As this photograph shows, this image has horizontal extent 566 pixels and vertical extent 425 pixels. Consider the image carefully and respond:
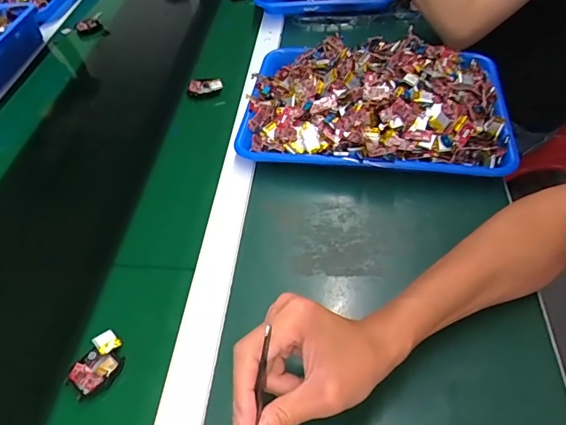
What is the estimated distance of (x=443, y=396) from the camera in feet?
1.217

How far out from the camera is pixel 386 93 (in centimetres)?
50.9

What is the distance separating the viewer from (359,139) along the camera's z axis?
1.683 ft

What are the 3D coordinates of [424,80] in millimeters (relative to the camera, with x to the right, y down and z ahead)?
(174, -162, 544)

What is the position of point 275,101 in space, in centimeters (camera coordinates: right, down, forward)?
(-1.0, -14.5, 57.7)

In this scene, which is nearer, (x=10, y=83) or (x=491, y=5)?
(x=491, y=5)

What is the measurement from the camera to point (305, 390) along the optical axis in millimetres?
296

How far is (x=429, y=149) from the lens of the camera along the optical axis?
0.507 metres

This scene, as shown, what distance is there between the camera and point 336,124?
541 mm

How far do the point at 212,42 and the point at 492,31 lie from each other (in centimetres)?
47.3

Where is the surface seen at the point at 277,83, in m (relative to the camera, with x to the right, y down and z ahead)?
(-0.007, -0.174, 0.598)

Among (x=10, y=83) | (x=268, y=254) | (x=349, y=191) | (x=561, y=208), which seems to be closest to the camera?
(x=561, y=208)

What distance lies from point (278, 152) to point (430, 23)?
0.366m

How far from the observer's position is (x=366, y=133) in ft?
1.701

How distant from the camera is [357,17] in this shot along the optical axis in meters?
0.771

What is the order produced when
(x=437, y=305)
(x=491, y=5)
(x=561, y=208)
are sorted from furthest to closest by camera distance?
(x=491, y=5)
(x=561, y=208)
(x=437, y=305)

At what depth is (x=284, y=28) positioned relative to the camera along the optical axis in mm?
790

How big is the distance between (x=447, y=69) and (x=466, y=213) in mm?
203

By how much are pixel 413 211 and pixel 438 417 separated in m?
0.219

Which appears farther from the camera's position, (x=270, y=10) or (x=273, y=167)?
(x=270, y=10)

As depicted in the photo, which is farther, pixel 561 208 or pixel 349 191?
pixel 349 191

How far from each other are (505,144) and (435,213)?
0.117m

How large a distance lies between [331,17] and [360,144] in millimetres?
362
